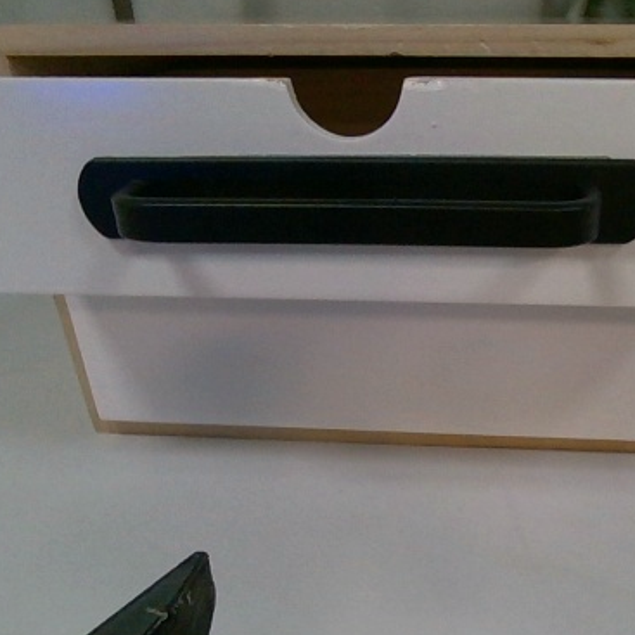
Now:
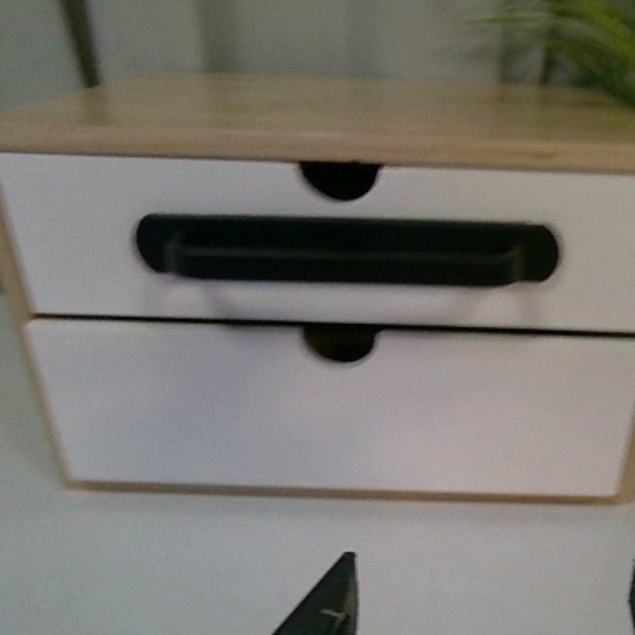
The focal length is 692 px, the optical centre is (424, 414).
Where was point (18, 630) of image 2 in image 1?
[72, 559]
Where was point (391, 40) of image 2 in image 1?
out of view
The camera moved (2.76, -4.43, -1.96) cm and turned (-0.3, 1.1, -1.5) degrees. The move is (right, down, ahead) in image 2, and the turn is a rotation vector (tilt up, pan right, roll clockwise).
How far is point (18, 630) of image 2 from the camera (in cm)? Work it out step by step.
In image 1: (72, 559)
Lens distortion: small
Without the rotation = (72, 559) rotated by (0.3, -1.1, 1.5) degrees = (52, 547)
Parallax in y = 547 − 630 = -83 px
Pixels from centre = 547 − 414 = 133 px
Depth = (focal length × move down − pixels from centre × move ahead) / parallax = (692 × (-4.43) − 133 × (-1.96)) / (-83) = (-3065.56 − (-260.68)) / (-83) = -2804.88 / (-83) = 33.8 cm
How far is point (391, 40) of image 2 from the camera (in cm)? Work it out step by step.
In image 1: out of view, so can't triangulate
Estimated depth ≈ 53.8 cm
